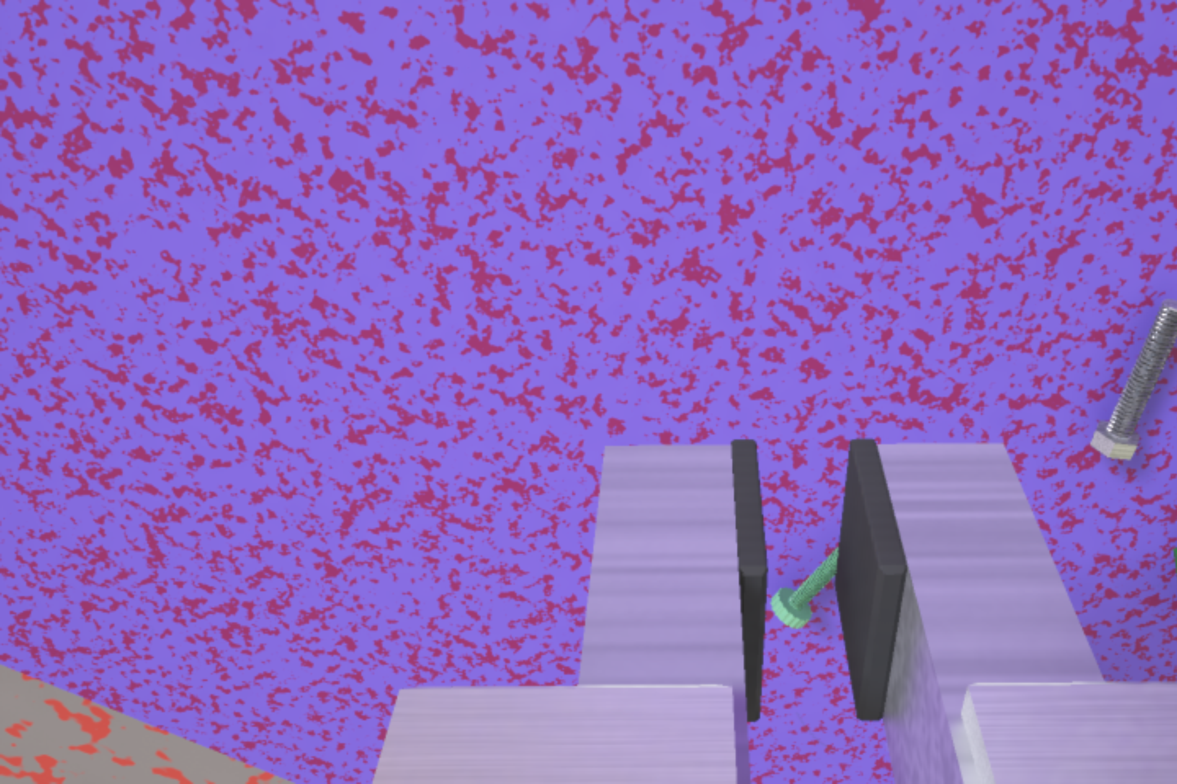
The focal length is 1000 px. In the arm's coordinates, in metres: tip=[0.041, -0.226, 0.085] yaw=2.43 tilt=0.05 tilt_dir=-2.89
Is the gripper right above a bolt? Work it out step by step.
Bolt: at (800, 598)
Spot straight below the gripper: (751, 269)
Gap right in the picture ≈ 0.010 m
Gap up in the picture ≈ -0.060 m
Picture right, in the arm's axes = (cos(yaw), sin(yaw)) = (cos(2.43), sin(2.43)) = (-0.757, 0.653)
Picture up, in the arm's axes = (-sin(yaw), cos(yaw)) = (-0.653, -0.757)
Move = gap right × picture right + gap up × picture up = 0.010 × (-0.757, 0.653) + (-0.060) × (-0.653, -0.757) = (0.032, 0.052) m
New position = tip + move = (0.041, -0.226) + (0.032, 0.052) = (0.073, -0.174) m
Length of the move = √(0.032² + 0.052²) = 0.061 m
Lined up (within 0.02 m)? 0.061 ≥ 0.02, so no
